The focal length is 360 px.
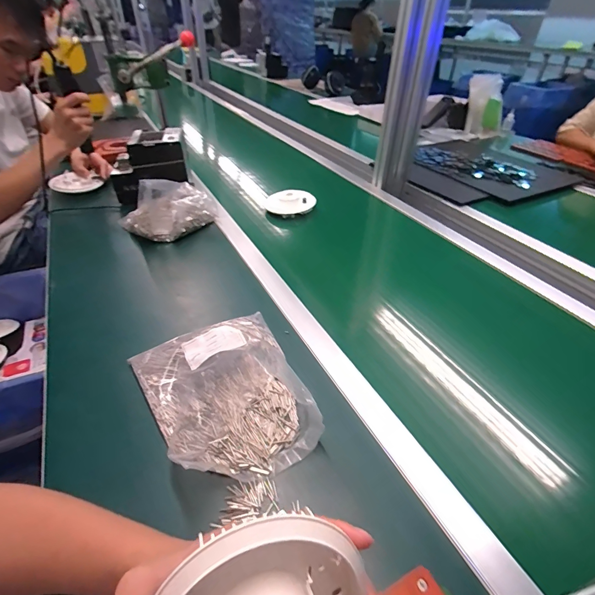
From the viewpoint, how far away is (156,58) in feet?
3.357

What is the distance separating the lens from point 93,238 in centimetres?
76.8

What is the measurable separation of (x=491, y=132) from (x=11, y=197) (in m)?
1.778

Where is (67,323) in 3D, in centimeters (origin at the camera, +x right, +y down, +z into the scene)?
(-39.5, 4.4, 61.3)

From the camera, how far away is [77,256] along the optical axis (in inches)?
28.92

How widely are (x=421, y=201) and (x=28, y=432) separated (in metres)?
1.146

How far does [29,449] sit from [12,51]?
0.877 metres

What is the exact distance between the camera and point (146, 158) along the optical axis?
85.5 cm

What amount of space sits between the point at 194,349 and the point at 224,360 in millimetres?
68

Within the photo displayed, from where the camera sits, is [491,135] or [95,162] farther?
[491,135]

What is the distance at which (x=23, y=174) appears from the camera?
0.811m

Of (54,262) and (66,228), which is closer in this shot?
(54,262)

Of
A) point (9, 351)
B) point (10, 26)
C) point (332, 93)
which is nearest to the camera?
point (10, 26)

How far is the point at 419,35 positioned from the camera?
84.5cm

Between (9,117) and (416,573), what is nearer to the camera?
(416,573)

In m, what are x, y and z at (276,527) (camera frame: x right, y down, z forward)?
(-0.011, 0.120, 0.187)

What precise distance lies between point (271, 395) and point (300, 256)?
1372mm

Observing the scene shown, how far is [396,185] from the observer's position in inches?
42.49

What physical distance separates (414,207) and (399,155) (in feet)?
0.510

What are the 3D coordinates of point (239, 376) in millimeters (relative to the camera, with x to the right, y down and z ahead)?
(-77, 105, 479)

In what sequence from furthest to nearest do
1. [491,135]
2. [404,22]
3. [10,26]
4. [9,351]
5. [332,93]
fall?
[332,93]
[491,135]
[9,351]
[404,22]
[10,26]

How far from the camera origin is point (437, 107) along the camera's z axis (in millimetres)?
1636

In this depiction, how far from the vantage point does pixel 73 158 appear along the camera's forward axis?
95.7cm
